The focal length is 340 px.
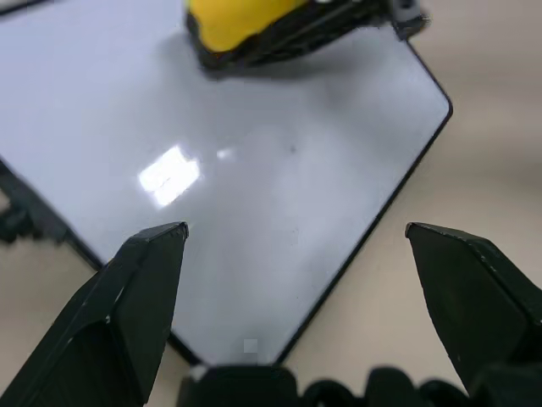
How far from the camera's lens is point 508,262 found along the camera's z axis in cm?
7.0

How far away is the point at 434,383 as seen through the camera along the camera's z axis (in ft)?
0.187

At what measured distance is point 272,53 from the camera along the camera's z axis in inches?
6.19

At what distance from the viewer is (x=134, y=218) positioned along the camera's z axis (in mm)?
130

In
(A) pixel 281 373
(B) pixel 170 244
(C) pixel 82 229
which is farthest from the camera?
(C) pixel 82 229

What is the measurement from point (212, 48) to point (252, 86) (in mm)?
33

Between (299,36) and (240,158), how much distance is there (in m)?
0.061

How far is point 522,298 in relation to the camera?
0.201ft

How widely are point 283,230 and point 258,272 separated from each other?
25 mm

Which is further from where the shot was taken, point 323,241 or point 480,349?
point 323,241

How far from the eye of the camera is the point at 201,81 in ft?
0.528

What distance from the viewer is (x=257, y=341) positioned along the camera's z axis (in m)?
0.140

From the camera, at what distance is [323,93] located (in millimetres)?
189

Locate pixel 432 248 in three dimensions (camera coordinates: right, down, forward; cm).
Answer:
(4.4, 1.2, 9.1)

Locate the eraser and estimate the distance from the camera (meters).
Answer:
[246, 25], 0.142 meters

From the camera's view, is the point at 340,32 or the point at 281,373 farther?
the point at 340,32

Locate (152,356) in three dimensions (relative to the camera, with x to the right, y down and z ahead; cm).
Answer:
(-2.6, 3.3, 7.2)

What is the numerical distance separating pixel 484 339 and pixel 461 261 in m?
0.017
